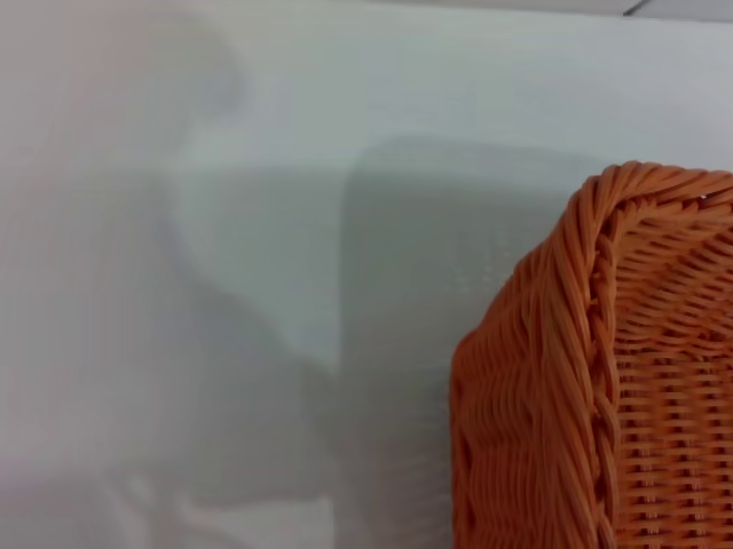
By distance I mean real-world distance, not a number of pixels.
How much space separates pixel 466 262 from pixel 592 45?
0.13 m

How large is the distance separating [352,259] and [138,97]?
10.4 cm

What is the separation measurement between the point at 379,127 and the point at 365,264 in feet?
0.21

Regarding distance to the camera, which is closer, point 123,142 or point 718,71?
point 123,142

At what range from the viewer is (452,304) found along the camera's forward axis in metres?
0.29

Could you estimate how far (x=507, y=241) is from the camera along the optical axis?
0.997ft

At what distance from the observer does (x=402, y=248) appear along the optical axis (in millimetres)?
293

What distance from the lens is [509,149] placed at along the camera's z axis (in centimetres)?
31.7

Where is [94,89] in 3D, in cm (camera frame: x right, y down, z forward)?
(-10.0, -7.1, 26.7)

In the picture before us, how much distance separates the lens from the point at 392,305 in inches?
11.17

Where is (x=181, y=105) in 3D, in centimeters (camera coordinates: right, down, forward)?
(-7.0, -6.8, 27.6)

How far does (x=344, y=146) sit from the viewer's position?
11.69 inches

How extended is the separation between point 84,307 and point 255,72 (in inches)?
4.63

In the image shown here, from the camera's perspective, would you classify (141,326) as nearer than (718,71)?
Yes

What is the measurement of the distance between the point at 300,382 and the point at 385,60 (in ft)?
0.49

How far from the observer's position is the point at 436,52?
31.8 cm

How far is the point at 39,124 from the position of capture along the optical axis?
0.849 ft

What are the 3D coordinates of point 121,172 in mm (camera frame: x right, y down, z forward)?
(-89, -40, 264)

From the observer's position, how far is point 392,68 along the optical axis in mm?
311

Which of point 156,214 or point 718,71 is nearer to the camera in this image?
point 156,214

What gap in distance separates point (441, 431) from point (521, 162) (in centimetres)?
12.8
